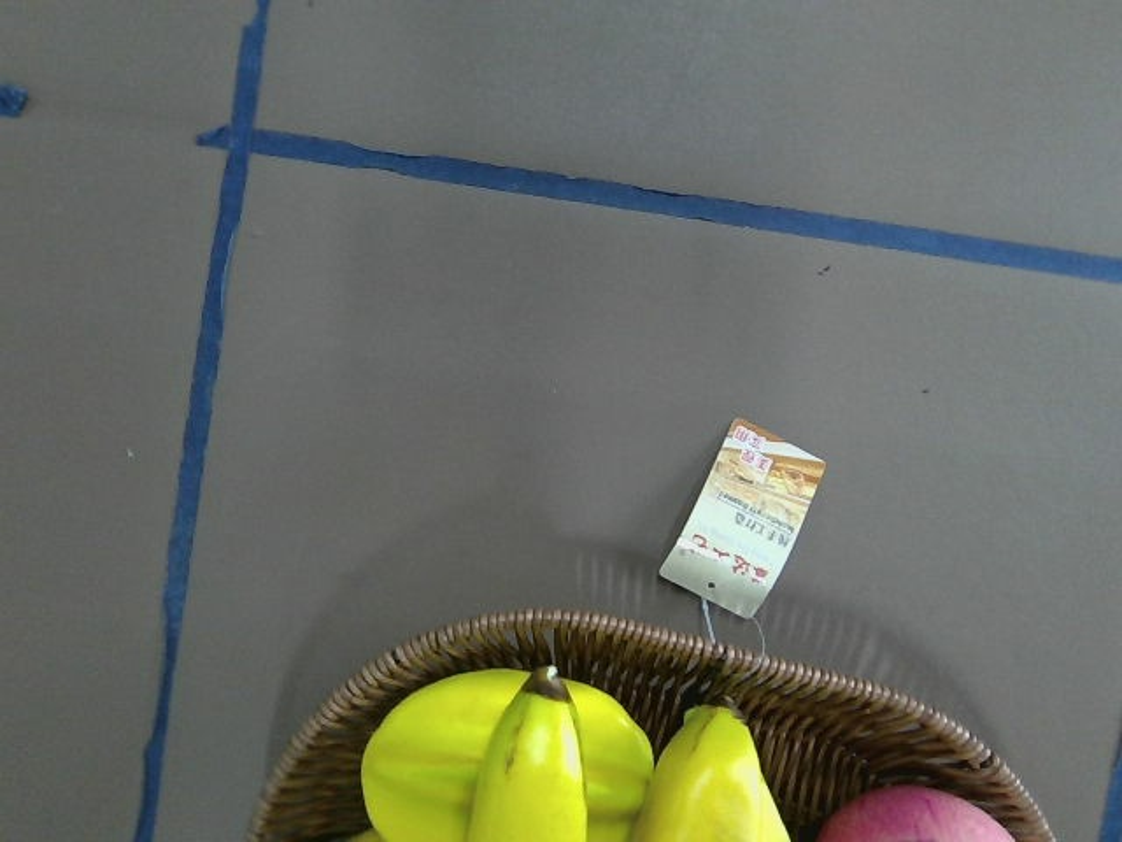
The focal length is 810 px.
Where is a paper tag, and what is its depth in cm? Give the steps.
Position in the image: (733, 544)
Opposite edges: (706, 598), (784, 441)
Span in pixels = √((784 − 706)² + (598 − 441)²) = 175 px
Physical span ≈ 7.1 cm
Depth = focal length × physical span / span in pixels = 810 × 7.1 / 175 = 32.9 cm
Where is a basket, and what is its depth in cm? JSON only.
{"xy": [838, 737], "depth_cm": 32.0}
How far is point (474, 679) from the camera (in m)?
0.29
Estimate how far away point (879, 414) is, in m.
0.33
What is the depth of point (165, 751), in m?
0.34
